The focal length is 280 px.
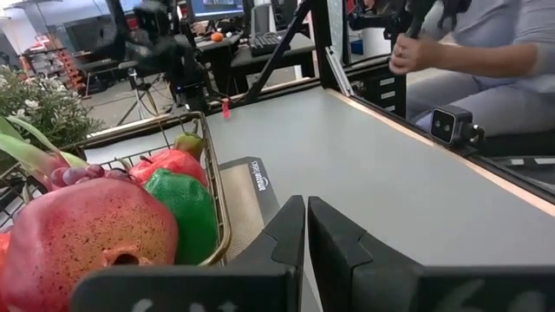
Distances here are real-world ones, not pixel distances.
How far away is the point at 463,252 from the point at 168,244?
0.22m

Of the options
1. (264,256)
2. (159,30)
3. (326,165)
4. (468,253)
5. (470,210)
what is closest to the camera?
(264,256)

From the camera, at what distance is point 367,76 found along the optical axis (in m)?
0.77

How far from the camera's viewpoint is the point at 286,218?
83mm

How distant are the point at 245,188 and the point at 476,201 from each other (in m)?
0.24

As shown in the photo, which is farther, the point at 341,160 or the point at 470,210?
the point at 341,160

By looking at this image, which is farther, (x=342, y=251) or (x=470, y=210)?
(x=470, y=210)

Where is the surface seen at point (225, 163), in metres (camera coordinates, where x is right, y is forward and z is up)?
(-0.082, 0.421, -0.007)

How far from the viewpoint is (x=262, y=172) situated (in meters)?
0.38

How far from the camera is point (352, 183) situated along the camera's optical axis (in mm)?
318

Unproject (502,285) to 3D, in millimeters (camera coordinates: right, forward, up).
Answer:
(28, 35, -16)

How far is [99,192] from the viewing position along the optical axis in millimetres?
169

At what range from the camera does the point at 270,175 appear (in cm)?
36.8

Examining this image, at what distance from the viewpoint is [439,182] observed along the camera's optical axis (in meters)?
0.29

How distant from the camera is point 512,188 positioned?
10.25 inches

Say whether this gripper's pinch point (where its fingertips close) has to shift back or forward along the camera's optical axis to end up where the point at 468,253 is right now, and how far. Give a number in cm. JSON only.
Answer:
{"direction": "forward", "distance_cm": 10.7}

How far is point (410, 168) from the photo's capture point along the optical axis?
316mm

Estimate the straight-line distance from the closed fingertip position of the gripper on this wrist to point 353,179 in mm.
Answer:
225

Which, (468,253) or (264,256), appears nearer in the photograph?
(264,256)

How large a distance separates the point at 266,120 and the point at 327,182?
8.71 inches

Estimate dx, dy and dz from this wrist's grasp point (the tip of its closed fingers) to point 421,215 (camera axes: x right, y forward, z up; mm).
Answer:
(121, 149, -33)

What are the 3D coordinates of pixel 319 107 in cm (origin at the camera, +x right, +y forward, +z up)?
(7.1, 50.6, 9.1)

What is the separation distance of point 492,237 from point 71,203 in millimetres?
300

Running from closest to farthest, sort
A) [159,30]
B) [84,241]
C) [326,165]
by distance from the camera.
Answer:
1. [84,241]
2. [326,165]
3. [159,30]

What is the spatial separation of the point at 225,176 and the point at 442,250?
271 millimetres

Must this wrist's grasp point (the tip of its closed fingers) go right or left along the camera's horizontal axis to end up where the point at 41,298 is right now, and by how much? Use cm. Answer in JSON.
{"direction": "left", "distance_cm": 13.3}
